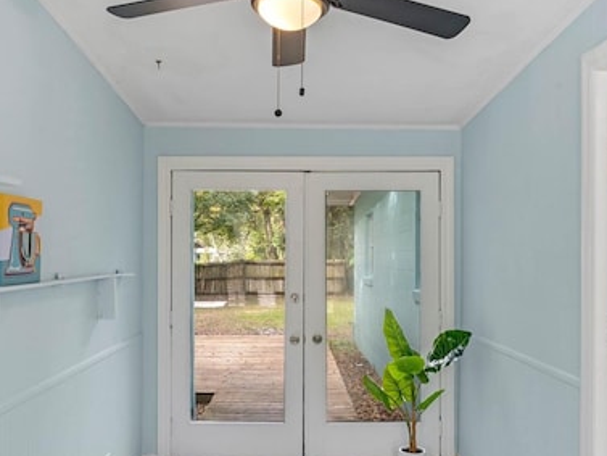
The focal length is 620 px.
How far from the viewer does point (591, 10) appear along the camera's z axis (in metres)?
2.35

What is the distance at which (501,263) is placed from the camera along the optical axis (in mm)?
3410

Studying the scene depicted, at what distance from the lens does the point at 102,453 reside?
3122 millimetres

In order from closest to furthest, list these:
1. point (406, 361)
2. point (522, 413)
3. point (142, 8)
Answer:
1. point (142, 8)
2. point (522, 413)
3. point (406, 361)

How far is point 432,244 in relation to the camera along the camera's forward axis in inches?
166

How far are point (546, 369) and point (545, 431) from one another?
11.1 inches

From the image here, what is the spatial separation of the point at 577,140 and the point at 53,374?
228 centimetres

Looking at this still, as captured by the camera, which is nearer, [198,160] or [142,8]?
[142,8]

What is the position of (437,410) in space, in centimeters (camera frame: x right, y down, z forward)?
(91, 125, 418)

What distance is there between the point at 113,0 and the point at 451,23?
1.28 m

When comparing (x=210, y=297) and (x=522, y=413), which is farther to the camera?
(x=210, y=297)

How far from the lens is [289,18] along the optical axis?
1.84 metres

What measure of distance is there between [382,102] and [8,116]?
2249 mm

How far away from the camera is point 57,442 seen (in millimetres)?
2474

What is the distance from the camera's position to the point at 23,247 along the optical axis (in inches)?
82.6

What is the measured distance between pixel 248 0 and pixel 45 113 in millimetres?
899

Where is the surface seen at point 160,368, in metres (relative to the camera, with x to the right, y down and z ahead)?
(-0.97, 0.95, 4.13)

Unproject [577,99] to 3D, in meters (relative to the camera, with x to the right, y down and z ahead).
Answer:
(1.08, -0.50, 2.46)

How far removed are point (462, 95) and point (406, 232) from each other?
3.38 feet

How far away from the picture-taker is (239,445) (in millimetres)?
4114

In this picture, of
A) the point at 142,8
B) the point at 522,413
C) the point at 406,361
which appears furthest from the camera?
the point at 406,361

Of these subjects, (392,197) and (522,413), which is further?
(392,197)

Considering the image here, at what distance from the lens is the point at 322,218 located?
4.20m
